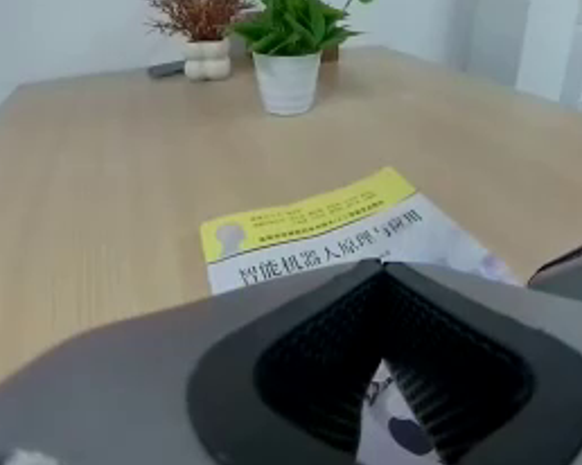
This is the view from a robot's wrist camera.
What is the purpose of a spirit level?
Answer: A spirit level is used to check whether a surface is horizontal or vertical.
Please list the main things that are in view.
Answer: Table, book, potted plants, gripper
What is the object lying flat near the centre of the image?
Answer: It is a book with a yellow and white cover.
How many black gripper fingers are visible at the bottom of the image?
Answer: There are two black gripper fingers visible.
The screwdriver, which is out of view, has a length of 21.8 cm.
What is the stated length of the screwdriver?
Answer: The stated length of the screwdriver is 21.8 cm.
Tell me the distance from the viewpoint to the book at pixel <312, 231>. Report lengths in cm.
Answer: 28.6 centimetres.
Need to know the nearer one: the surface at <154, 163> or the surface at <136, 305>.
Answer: The surface at <136, 305>.
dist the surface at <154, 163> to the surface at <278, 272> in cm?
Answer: 23.7 centimetres.
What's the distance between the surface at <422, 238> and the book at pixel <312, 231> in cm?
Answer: 8.8 centimetres.
